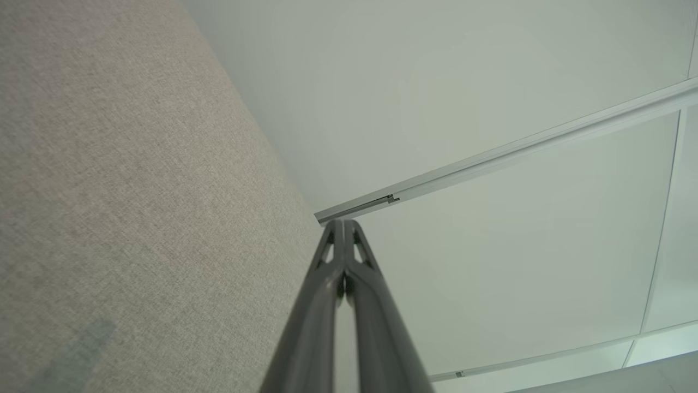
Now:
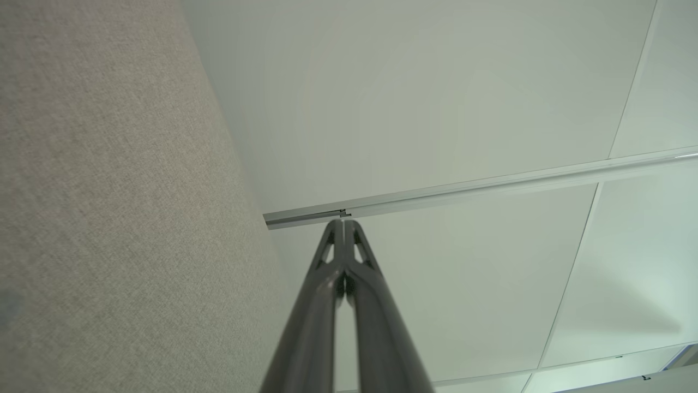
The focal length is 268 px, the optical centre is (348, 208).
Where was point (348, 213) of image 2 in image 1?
[396, 197]
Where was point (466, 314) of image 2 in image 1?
[545, 284]
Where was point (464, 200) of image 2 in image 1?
[520, 161]
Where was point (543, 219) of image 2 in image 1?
[620, 165]
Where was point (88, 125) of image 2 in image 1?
[148, 153]
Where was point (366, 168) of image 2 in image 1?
[406, 149]
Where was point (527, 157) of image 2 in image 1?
[586, 98]
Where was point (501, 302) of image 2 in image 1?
[584, 266]
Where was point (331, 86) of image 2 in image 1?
[355, 75]
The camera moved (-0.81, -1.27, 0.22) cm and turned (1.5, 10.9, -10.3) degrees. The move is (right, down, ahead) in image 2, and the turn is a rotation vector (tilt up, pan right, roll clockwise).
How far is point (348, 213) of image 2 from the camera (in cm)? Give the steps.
Same point in image 1: (396, 197)
Lens distortion: small
With the camera's turn undone = (396, 197) rotated by (-1.5, -10.9, 10.3) degrees = (345, 208)
Parallax in y = 208 - 213 = -5 px, too small to triangulate
Depth ≈ 78.6 cm
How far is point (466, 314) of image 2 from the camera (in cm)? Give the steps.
Same point in image 1: (545, 284)
Lens distortion: small
With the camera's turn undone = (545, 284) rotated by (-1.5, -10.9, 10.3) degrees = (462, 310)
Parallax in x = 462 - 466 = -4 px, too small to triangulate
Depth ≈ 102.9 cm
